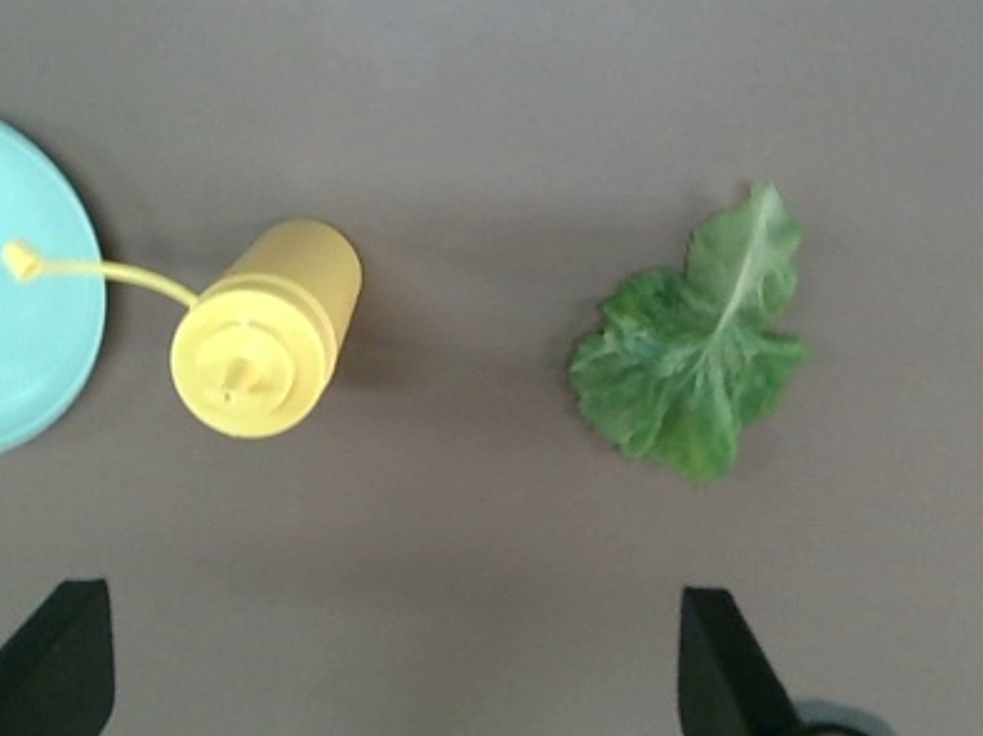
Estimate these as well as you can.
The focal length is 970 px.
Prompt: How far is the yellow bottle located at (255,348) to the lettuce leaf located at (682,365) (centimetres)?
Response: The distance is about 25.4cm.

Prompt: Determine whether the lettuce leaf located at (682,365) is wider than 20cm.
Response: no

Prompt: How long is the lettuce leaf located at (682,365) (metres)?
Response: 0.158m end to end.

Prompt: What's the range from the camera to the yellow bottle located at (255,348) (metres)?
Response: The camera is 0.375m from the yellow bottle located at (255,348).

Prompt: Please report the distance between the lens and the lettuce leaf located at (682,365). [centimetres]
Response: The depth is 52.9cm.

